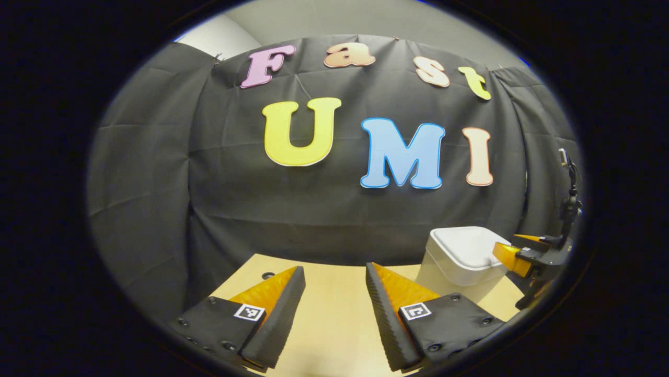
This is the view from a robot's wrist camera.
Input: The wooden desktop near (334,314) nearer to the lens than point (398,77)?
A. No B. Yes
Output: B
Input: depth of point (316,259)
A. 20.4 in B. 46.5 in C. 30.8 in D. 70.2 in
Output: C
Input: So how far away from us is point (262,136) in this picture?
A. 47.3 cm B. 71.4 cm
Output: B
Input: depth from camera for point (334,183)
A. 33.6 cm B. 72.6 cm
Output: B
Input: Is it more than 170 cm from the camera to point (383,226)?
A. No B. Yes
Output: A
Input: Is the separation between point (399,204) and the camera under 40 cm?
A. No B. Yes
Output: A
